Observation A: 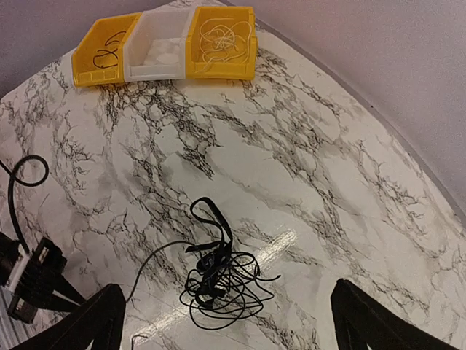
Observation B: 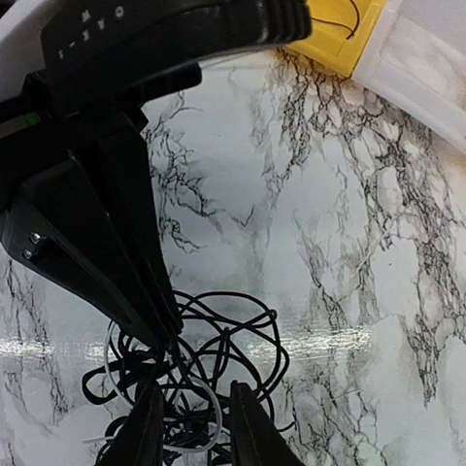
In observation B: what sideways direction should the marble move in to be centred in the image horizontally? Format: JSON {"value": "left"}
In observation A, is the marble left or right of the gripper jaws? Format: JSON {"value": "right"}
